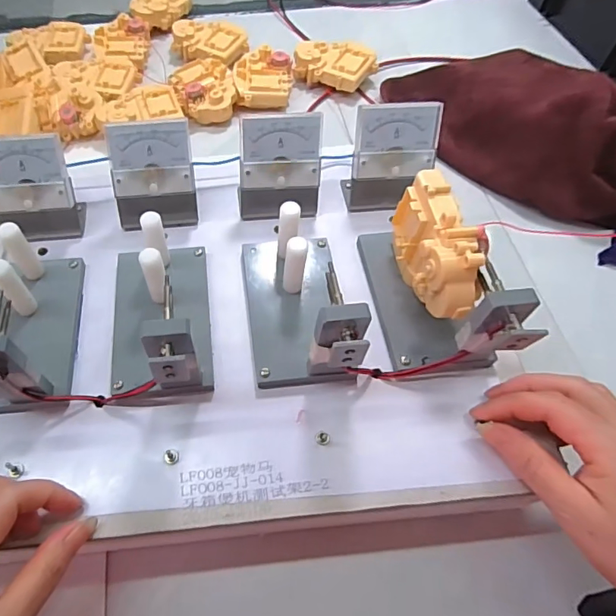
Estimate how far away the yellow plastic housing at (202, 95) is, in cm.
57.0
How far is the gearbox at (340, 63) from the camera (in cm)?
59.1
